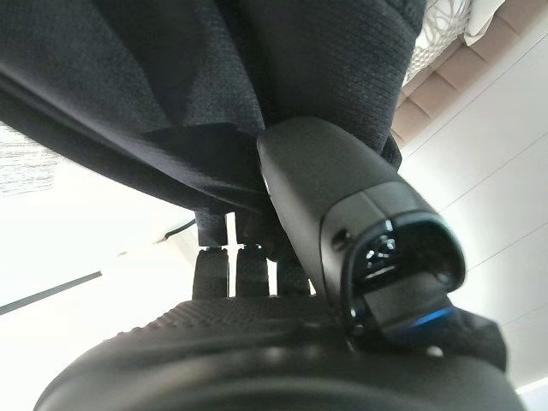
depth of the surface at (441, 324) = 4.7 cm
